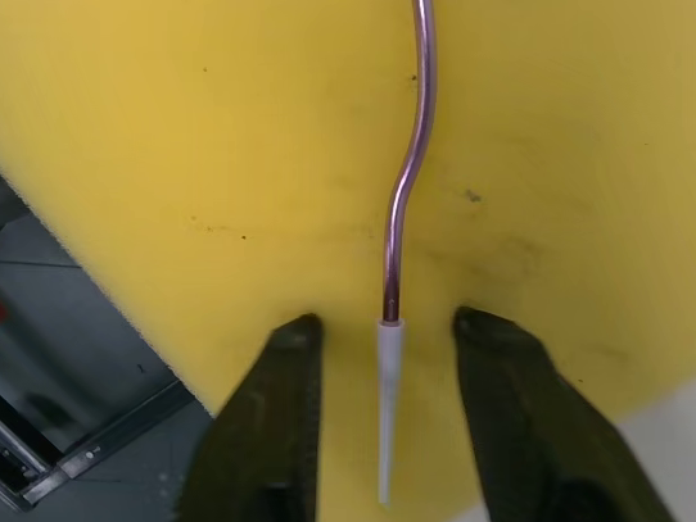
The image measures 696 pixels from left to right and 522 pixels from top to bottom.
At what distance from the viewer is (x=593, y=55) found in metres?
0.08

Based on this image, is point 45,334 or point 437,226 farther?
point 45,334

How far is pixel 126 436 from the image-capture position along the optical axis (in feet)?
2.62

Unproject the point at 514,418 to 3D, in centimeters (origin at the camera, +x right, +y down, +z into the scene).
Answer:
(2.3, 2.2, 6.8)

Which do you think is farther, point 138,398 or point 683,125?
point 138,398

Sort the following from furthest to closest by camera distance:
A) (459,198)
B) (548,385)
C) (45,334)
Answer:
(45,334), (459,198), (548,385)

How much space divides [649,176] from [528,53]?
0.03 meters

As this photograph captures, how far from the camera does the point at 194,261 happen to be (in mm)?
97

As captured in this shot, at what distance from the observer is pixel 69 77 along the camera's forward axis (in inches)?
3.41

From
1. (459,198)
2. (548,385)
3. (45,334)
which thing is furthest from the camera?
(45,334)

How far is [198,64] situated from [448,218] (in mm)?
51

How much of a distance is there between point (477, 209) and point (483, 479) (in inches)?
1.83

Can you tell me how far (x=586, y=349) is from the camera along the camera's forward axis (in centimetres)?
10.1

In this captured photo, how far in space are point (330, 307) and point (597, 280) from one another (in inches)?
2.06

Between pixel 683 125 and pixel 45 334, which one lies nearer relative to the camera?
pixel 683 125

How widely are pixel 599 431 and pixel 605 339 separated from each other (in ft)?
0.14

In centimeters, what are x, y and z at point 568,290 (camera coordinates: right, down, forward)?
(4.3, 0.6, 9.7)

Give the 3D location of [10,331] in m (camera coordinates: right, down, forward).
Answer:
(-0.547, 0.115, 0.798)

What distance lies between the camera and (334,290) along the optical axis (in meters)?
0.10

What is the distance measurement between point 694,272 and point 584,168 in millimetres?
32

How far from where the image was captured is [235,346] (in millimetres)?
102

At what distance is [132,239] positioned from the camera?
0.10 metres

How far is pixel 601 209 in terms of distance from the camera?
0.303 ft
